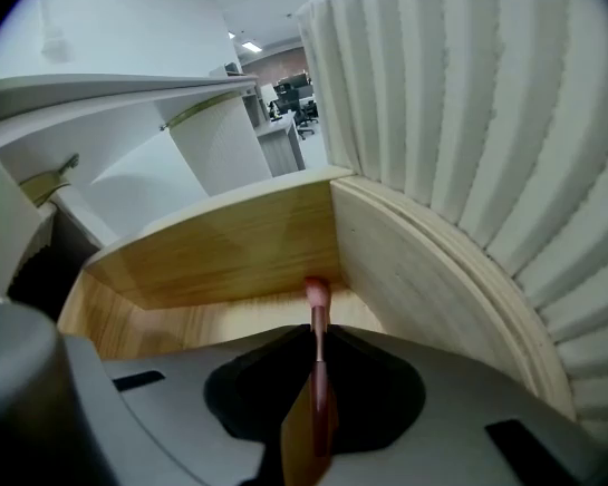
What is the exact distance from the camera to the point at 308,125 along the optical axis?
389.9cm

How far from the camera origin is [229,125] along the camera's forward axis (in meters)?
0.473

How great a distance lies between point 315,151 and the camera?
8.294 feet

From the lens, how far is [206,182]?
575 millimetres

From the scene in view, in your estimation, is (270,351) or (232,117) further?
(232,117)

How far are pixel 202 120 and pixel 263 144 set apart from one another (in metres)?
0.983

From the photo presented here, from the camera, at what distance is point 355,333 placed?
0.090 m

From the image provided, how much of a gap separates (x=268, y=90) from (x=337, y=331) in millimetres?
2065

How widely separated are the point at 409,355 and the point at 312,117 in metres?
5.383

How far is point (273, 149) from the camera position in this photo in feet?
4.372

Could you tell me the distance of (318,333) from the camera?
4.23 inches

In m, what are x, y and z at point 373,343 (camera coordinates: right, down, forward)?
(0.034, 0.051, 0.074)

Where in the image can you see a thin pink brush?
(317, 310)

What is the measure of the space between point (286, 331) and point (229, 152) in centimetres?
61.1

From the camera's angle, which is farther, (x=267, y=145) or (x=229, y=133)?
(x=267, y=145)

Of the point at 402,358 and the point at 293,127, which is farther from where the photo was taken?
the point at 293,127

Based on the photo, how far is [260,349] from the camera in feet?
0.239

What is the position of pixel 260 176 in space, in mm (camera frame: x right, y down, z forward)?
(-177, -265, 652)
